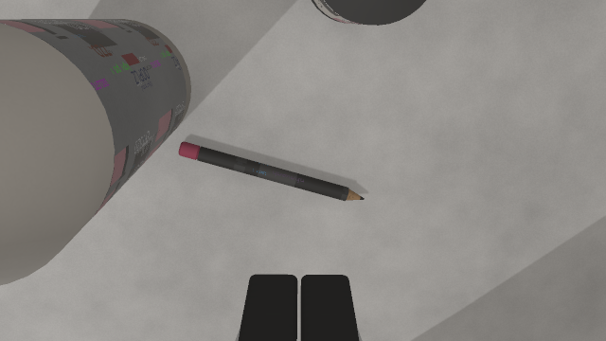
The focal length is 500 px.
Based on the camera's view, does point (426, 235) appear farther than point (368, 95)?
Yes

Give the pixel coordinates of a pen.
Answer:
(266,171)

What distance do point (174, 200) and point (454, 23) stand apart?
0.611 ft

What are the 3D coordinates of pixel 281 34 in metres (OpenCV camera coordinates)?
(-0.011, -0.073, 0.269)

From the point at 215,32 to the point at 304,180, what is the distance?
0.094 meters

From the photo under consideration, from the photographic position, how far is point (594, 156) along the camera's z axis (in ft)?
0.972

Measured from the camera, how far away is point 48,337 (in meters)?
0.316

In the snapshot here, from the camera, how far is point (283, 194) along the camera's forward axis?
295mm

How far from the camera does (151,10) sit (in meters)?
0.262

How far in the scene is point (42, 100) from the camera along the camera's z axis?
0.117 m

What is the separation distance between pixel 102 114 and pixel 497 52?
0.218m

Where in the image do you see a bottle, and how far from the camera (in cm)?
[77,125], 12.4 cm

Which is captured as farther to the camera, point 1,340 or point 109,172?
point 1,340

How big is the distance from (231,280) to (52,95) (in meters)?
0.209

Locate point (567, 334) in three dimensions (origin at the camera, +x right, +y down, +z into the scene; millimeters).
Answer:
(176, 109, 332)

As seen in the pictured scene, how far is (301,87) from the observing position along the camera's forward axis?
0.277 m

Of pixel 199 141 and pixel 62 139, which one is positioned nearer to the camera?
pixel 62 139

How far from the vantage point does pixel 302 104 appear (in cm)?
28.0

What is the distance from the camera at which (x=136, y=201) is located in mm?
292
